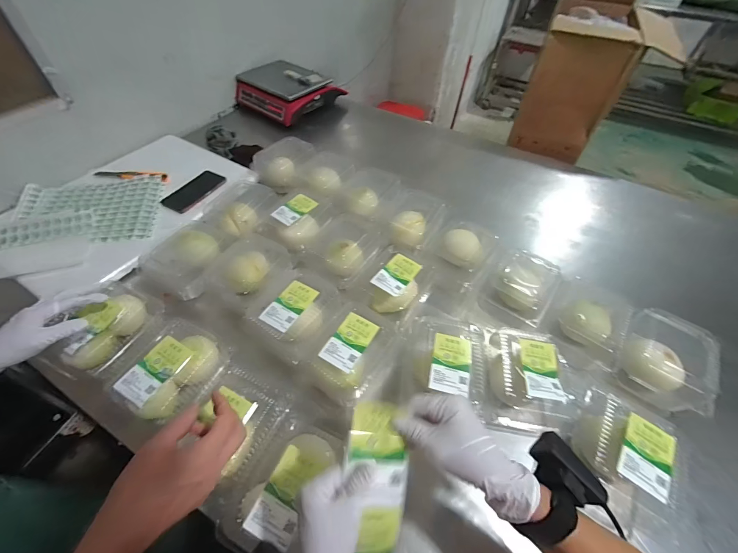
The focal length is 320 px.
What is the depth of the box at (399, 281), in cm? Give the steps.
Edge pixels: (418, 251), (380, 315)
Physical size ≈ 15.4 cm
Size in pixels = √((418 - 380)² + (315 - 251)²) = 74 px
Depth = focal length × physical size / size in pixels = 320 × 15.4 / 74 = 66.6 cm
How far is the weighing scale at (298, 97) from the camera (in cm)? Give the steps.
Edge pixels: (235, 77), (347, 93)
Physical size ≈ 43.1 cm
Size in pixels = √((347 - 235)² + (93 - 77)²) = 113 px
Depth = focal length × physical size / size in pixels = 320 × 43.1 / 113 = 122.1 cm
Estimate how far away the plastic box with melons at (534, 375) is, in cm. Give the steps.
Edge pixels: (534, 333), (534, 434)
Physical size ≈ 18.0 cm
Size in pixels = 434 - 333 = 101 px
Depth = focal length × physical size / size in pixels = 320 × 18.0 / 101 = 57.0 cm
